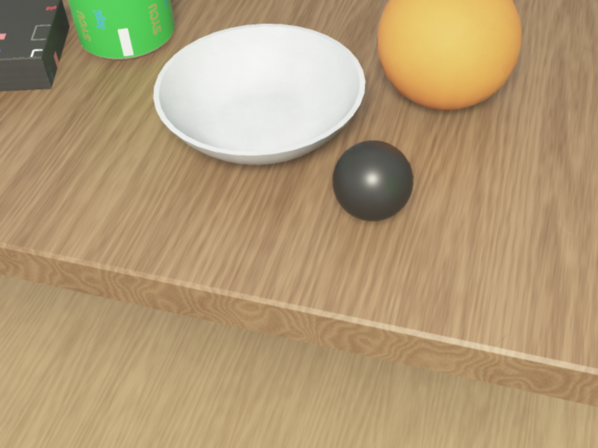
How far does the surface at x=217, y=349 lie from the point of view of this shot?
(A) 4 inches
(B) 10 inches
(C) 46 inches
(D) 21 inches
(C)
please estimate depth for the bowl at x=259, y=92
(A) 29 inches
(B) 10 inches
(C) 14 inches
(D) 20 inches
(D)
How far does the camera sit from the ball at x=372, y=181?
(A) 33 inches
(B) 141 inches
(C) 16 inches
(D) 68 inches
(C)
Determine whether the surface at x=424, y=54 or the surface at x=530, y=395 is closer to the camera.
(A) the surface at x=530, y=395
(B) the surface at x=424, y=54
(B)
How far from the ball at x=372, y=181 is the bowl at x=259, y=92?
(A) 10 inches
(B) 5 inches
(B)
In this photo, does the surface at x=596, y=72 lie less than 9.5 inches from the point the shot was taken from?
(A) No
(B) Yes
(A)
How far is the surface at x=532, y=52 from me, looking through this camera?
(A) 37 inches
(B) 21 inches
(B)
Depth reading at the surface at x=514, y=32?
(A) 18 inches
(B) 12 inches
(A)
